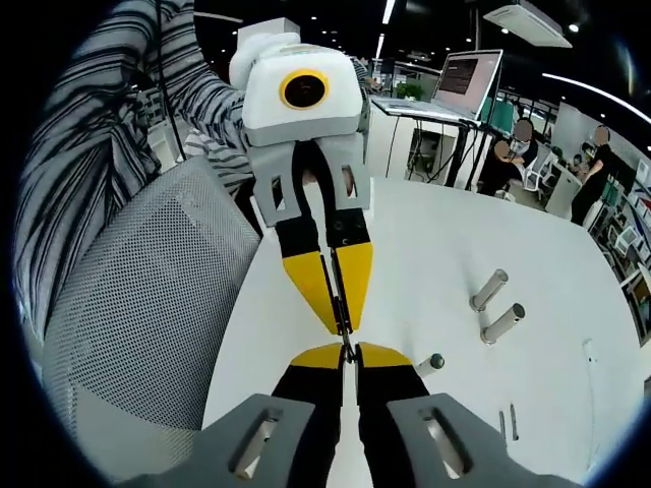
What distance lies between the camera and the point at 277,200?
124 mm

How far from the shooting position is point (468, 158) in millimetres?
1620

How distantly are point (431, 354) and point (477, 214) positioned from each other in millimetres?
341

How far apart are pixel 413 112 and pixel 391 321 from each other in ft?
1.457

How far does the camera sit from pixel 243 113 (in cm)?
10.3

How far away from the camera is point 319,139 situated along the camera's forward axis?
5.28 inches

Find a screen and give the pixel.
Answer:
(468, 82)

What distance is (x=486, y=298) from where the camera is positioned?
0.213m

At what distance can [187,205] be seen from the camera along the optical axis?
21.0 cm

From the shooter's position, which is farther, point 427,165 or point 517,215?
point 427,165

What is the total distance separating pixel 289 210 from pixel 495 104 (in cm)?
182.5

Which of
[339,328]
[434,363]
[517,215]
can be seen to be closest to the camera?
[339,328]

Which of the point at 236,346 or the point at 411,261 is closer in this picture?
the point at 236,346

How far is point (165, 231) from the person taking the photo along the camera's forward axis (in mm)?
180

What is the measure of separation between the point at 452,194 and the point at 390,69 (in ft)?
14.008

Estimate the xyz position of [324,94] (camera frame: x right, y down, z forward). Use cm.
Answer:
(-0.7, -8.5, 9.6)

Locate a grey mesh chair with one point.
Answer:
(133, 306)

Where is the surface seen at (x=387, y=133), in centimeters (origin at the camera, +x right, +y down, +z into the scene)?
(43.2, -101.9, 168.5)

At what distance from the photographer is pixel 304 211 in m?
0.121
